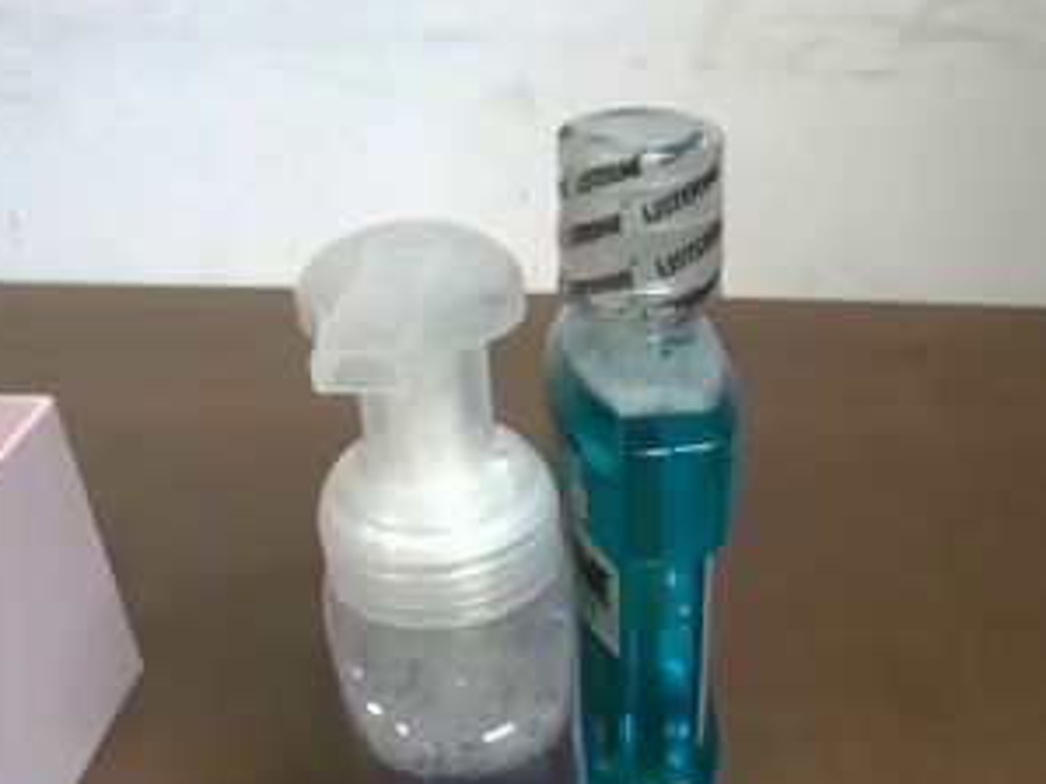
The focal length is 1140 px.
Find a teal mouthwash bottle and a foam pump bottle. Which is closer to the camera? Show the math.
Teal mouthwash bottle: pixel (638, 355), depth ≈ 21.5 cm
Foam pump bottle: pixel (449, 624), depth ≈ 18.5 cm
Depths: 18.5 < 21.5
Closer to the camera: foam pump bottle
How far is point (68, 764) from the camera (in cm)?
30.7
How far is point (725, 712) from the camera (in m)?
0.338
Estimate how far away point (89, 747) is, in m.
0.317
